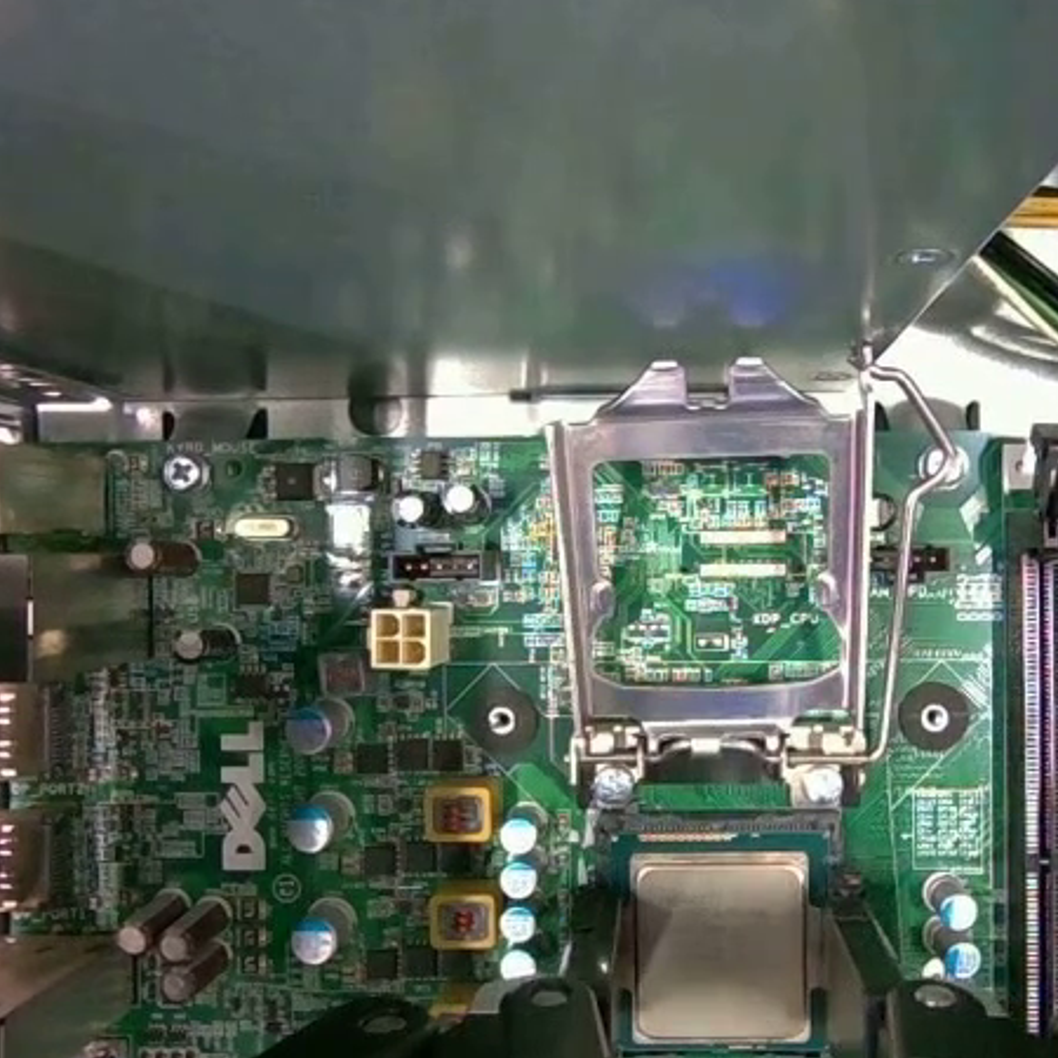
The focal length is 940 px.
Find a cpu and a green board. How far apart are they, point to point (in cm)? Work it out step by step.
Cpu: pixel (720, 946), depth ≈ 15.6 cm
Green board: pixel (276, 694), depth ≈ 16.4 cm
Difference across the image ≈ 8.8 cm
Depth difference = 16.4 - 15.6 = 0.8 cm
Distance = √(difference across the image² + depth difference²) = √(8.8² + 0.8²) = 8.8 cm
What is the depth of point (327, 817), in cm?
15.7
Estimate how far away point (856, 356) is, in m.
0.14
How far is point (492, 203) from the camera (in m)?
0.08
